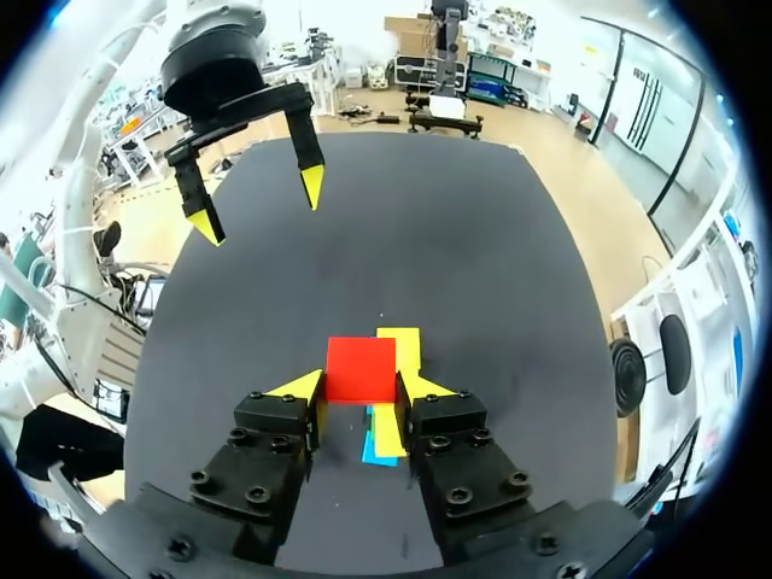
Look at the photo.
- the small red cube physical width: 1 inch
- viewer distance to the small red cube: 4 inches
